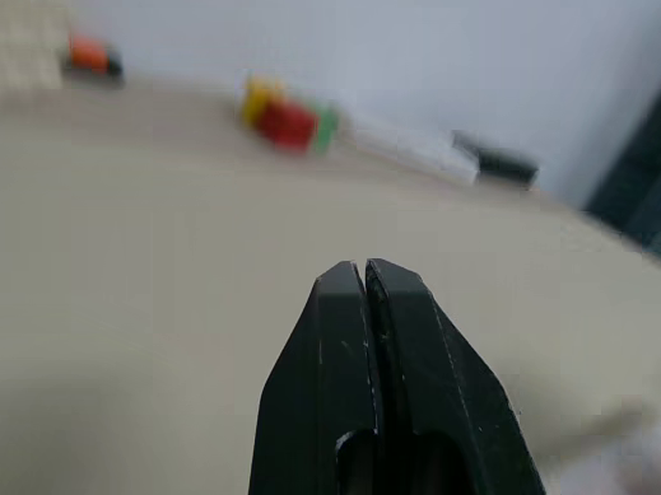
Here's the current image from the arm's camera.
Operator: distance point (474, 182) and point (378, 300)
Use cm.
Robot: 67.8 centimeters
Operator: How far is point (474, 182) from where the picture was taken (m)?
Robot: 0.718 meters
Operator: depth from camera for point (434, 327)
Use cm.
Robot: 7.2 centimeters
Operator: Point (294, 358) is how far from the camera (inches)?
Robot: 2.8 inches
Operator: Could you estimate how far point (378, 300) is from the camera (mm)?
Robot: 77 millimeters
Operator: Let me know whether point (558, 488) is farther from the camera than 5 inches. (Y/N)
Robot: Y
